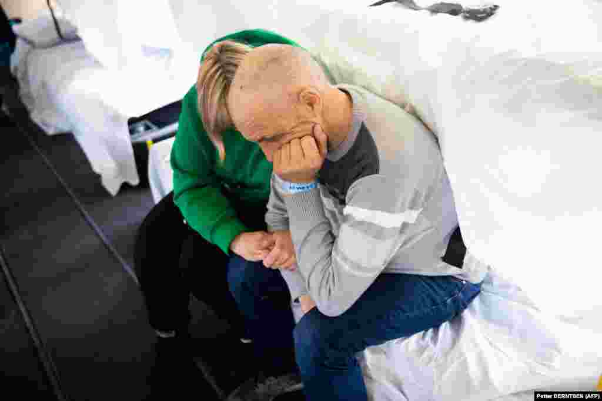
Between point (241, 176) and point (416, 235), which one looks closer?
point (416, 235)

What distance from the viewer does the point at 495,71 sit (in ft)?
2.42

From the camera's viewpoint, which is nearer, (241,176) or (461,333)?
(461,333)

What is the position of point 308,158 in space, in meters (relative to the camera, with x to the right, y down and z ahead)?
(0.01, -0.07, 0.77)

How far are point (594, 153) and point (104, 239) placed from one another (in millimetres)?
1828

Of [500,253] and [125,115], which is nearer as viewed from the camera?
[500,253]

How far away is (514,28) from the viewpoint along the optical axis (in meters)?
0.80

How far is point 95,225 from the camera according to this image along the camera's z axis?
6.82 feet

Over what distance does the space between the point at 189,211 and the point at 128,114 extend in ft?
3.85

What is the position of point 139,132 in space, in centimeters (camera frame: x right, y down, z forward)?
(-71, -30, 206)

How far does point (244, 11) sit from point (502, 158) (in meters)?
0.87

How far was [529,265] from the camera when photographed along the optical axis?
75 centimetres

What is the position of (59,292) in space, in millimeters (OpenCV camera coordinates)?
(-902, 344, 1756)

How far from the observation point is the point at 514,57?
2.42 ft

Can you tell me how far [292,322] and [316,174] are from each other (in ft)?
1.50

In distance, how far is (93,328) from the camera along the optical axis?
62.2 inches

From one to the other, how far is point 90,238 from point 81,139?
27.3 inches

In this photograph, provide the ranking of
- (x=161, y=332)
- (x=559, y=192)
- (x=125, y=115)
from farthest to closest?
1. (x=125, y=115)
2. (x=161, y=332)
3. (x=559, y=192)

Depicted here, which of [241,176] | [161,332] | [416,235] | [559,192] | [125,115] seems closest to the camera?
[559,192]

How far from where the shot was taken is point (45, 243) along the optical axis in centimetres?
203

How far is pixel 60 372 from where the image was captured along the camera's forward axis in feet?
4.76

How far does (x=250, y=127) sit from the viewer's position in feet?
2.54

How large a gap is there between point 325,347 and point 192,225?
467mm
